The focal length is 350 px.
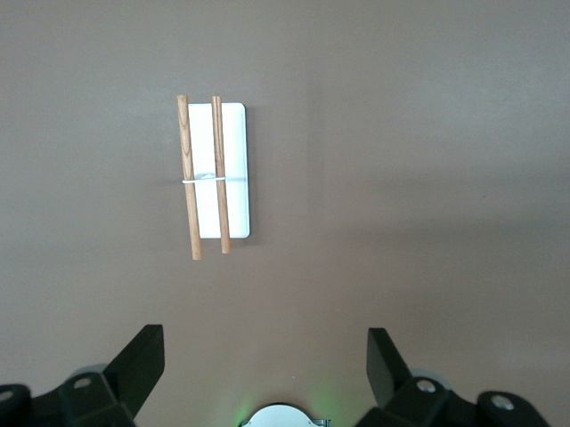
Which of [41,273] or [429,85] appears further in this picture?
[41,273]

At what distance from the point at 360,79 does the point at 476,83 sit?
196 millimetres

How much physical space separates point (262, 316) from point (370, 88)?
18.49 inches

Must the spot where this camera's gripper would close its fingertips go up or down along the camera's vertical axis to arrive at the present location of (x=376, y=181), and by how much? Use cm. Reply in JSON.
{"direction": "up", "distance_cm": 12.6}

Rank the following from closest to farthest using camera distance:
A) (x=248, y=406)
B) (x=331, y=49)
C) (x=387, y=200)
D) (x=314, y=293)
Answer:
(x=331, y=49) < (x=387, y=200) < (x=314, y=293) < (x=248, y=406)

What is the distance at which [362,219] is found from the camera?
63.6cm

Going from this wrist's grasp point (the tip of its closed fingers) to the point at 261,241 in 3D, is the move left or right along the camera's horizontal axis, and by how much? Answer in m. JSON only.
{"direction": "left", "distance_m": 0.040}

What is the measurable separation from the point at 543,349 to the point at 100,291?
887 mm

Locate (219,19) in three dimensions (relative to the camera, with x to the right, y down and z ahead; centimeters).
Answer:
(-11.5, -33.3, 57.5)

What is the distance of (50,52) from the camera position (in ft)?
1.954

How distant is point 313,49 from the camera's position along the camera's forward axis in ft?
1.901

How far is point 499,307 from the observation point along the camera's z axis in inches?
26.02

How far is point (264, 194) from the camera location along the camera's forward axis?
63.4 centimetres

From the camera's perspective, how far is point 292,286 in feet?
2.195

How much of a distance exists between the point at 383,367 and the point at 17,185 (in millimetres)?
764

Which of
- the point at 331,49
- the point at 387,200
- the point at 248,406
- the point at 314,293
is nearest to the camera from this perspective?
the point at 331,49

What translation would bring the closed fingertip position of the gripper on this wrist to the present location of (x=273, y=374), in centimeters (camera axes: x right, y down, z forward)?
(-1.9, 26.4, 54.7)

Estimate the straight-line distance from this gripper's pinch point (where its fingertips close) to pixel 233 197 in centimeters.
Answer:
48.3

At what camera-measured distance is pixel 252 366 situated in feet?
2.326

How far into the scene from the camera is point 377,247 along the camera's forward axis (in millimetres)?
646

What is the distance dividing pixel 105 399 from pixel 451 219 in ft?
2.091

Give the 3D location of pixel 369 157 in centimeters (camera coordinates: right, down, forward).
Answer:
(14.4, -10.7, 61.3)

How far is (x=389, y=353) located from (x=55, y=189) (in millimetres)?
713

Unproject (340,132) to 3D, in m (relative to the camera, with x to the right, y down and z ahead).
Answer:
(0.093, -0.148, 0.606)

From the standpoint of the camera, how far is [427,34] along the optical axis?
0.568m

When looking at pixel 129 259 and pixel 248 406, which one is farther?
pixel 248 406

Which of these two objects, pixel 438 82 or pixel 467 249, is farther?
pixel 467 249
